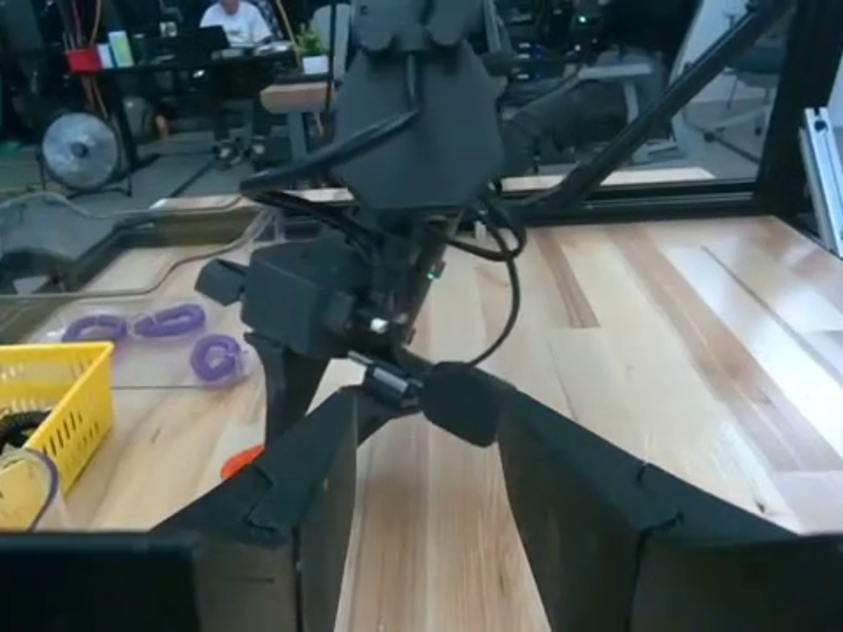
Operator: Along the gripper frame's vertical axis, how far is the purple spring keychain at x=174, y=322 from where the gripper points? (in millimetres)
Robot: The gripper should go 108 millimetres down.
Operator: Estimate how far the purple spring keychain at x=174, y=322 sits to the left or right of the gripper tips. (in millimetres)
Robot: 184 millimetres to the left or so.
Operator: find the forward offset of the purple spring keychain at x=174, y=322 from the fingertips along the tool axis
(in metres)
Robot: Still 0.351 metres.
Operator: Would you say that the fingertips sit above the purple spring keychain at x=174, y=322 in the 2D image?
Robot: No.
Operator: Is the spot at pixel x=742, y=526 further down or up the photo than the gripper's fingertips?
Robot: In the photo, the spot at pixel x=742, y=526 appears further down.
